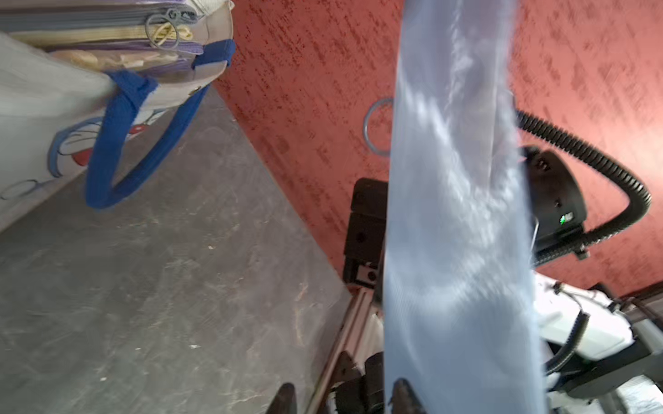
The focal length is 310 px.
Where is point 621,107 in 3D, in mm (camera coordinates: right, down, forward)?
(527, -169, 542)

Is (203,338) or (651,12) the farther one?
(651,12)

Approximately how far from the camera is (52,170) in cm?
25.3

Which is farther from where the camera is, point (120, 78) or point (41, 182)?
point (41, 182)

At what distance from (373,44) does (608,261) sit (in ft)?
2.115

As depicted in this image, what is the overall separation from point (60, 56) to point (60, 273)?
223 mm

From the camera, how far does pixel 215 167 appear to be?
57.1 cm

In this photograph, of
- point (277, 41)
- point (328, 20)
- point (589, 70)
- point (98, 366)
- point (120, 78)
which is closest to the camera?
point (120, 78)

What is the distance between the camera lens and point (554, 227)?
0.212m

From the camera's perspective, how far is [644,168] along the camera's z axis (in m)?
0.552

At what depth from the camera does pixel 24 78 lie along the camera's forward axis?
0.475 feet

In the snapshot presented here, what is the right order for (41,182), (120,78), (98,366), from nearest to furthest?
(120,78)
(41,182)
(98,366)

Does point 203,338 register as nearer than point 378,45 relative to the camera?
Yes

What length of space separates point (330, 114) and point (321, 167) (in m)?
0.116

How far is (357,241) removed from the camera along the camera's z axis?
196 millimetres

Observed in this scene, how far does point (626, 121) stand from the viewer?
1.786ft

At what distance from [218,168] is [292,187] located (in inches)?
9.35

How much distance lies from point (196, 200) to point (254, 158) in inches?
8.71

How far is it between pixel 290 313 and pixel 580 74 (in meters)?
0.661

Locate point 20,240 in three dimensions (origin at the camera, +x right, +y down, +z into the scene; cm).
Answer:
(-28.8, 3.0, 29.8)

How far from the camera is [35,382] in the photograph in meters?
0.257

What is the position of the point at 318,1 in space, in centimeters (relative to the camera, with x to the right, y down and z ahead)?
(-2.4, -39.7, 65.8)

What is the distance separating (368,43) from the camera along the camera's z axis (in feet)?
2.125
